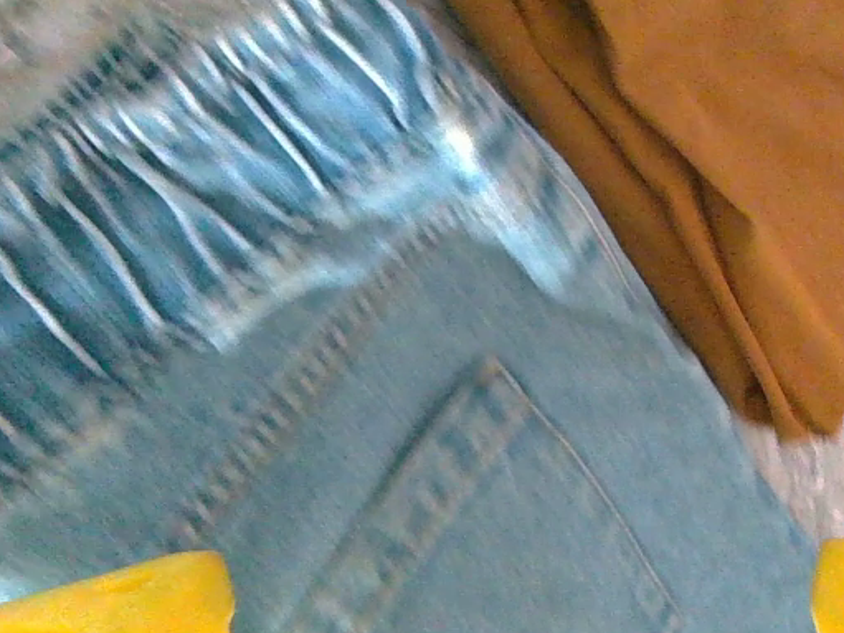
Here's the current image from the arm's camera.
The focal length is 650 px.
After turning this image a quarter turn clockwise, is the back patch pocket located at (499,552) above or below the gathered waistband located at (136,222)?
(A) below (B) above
A
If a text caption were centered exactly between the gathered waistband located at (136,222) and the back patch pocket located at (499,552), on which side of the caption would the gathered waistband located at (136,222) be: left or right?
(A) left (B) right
A
